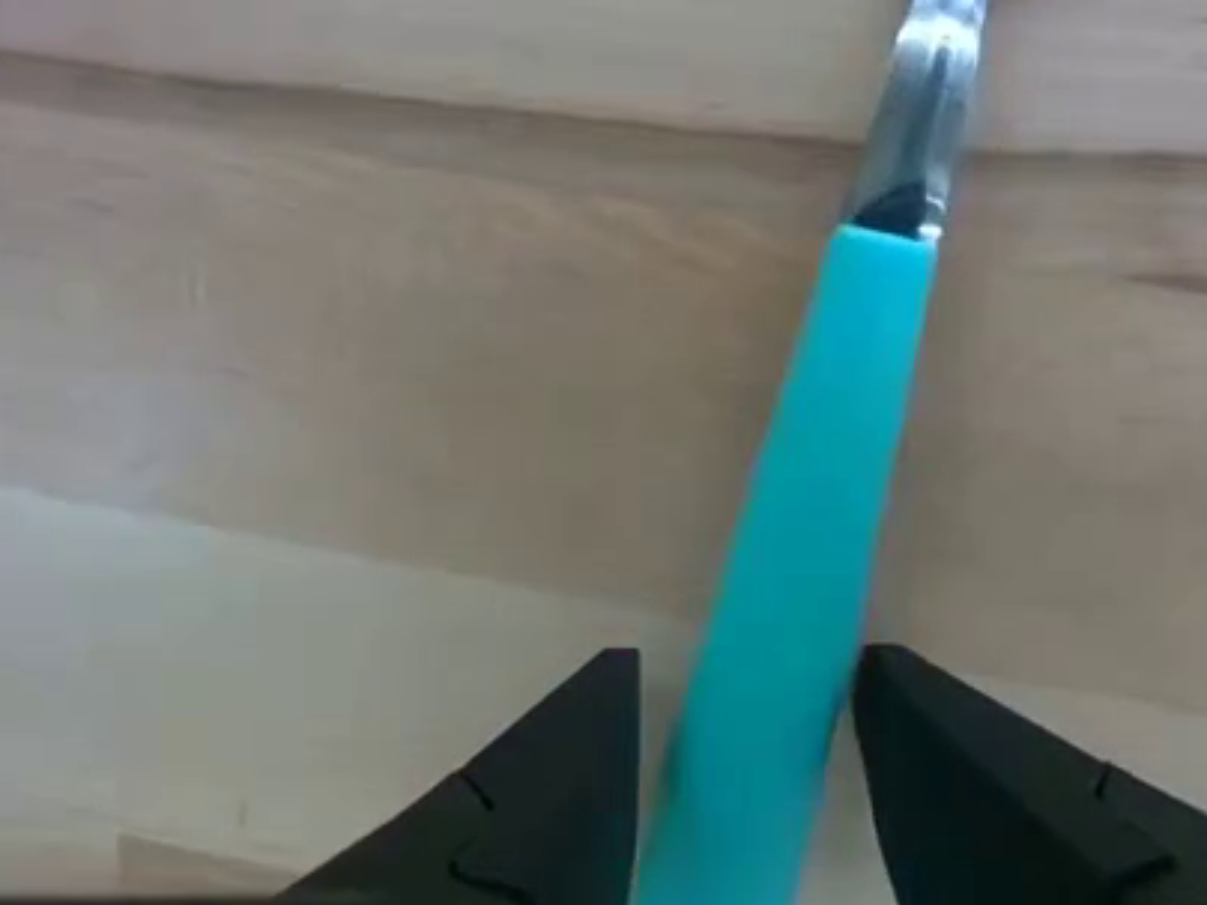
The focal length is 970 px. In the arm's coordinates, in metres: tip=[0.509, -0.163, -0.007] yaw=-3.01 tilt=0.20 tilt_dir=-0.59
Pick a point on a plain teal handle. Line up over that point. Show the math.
Plain teal handle: at (718, 882)
Going straight down, the gripper lands at: (775, 703)
Gap right in the picture: about -0.005 m
Gap up in the picture: about -0.012 m
Picture right, in the arm's axes = (cos(yaw), sin(yaw)) = (cos(-3.01), sin(-3.01)) = (-0.991, -0.131)
Picture up, in the arm's axes = (-sin(yaw), cos(yaw)) = (0.131, -0.991)
Move = gap right * picture right + gap up * picture up = -0.005 * (-0.991, -0.131) + (-0.012) * (0.131, -0.991) = (0.003, 0.013) m
Target = tip + move = (0.509, -0.163) + (0.003, 0.013) = (0.512, -0.150) m
Distance to move = sqrt(0.003^2 + 0.013^2) = 0.013 m
Lined up to begin with (within 0.02 m)? 0.013 < 0.02, so yes
